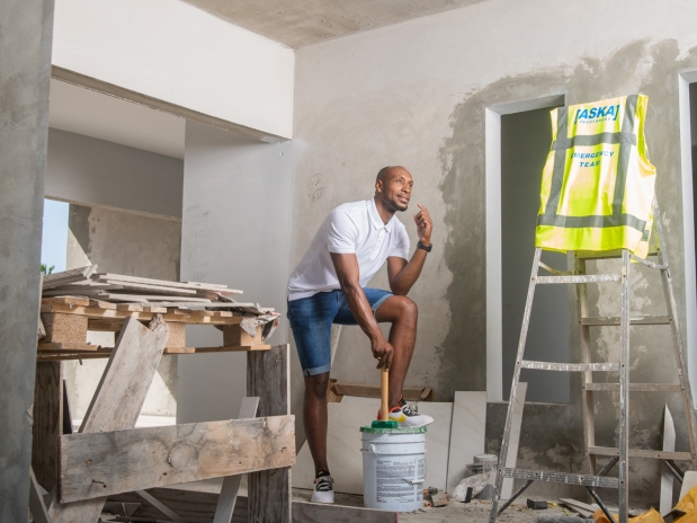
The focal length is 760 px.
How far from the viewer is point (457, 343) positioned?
15.9 feet

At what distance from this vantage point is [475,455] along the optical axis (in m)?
4.35

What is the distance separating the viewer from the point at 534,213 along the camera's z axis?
6448 mm

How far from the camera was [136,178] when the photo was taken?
894 cm

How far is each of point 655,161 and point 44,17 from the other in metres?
3.36

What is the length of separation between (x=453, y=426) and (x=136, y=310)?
8.72 feet

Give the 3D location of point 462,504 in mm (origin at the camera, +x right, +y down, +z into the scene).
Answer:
(605, 1289, 4030)

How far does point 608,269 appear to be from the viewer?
428 centimetres

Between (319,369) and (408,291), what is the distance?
864 mm

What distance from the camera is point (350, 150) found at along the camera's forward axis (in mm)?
5548

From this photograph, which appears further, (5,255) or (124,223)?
(124,223)

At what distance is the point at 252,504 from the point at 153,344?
84cm

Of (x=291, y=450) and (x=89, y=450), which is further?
(x=291, y=450)

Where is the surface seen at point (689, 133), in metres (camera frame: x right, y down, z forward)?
(1.91, -0.72, 4.19)

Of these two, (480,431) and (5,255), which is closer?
(5,255)

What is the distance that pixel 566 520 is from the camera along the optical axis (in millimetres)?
3399

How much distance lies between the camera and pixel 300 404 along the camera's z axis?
553 cm

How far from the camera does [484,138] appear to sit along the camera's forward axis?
4.90 metres

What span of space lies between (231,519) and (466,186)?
2778 mm

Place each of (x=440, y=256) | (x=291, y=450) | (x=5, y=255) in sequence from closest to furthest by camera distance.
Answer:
(x=5, y=255)
(x=291, y=450)
(x=440, y=256)

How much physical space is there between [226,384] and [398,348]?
2132 millimetres

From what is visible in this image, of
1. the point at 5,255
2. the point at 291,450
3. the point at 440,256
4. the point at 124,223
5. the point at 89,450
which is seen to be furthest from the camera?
the point at 124,223

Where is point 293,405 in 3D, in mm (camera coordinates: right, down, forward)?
(-400, 1045, 5572)
